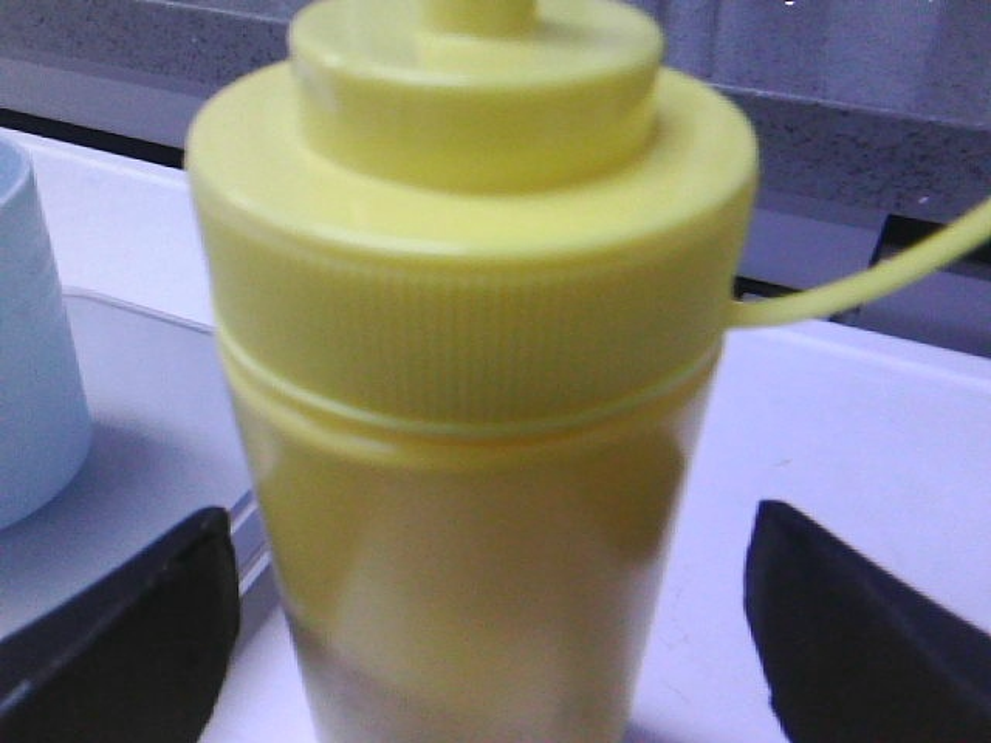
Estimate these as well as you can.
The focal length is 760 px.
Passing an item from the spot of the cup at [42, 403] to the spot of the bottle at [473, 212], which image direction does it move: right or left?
right
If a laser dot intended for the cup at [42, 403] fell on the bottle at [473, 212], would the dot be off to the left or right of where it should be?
right
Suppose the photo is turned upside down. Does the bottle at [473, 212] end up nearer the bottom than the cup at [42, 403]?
yes
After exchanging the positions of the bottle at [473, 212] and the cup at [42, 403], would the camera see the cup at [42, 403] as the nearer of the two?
yes
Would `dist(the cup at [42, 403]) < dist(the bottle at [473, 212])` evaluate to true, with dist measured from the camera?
no
